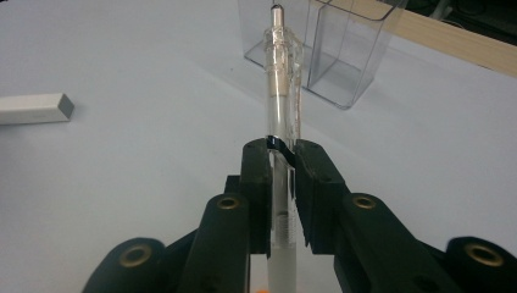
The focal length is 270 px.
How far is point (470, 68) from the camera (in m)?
0.265
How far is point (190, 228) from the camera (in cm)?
18.3
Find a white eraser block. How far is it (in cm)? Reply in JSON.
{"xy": [35, 108], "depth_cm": 22.7}
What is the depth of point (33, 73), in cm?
28.3
